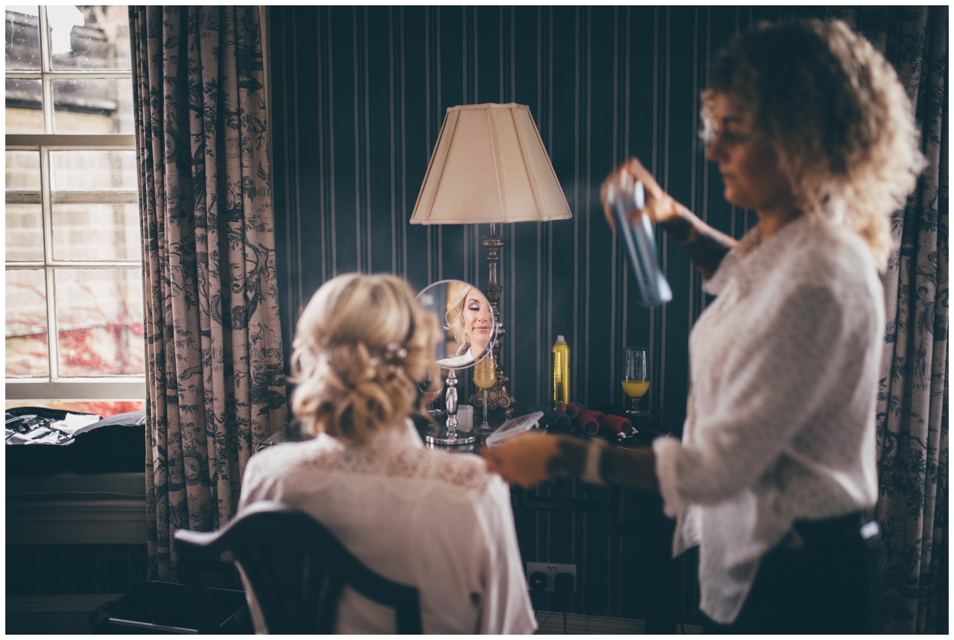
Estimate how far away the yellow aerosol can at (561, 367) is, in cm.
175.8
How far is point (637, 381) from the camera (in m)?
1.709
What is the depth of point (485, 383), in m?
1.700
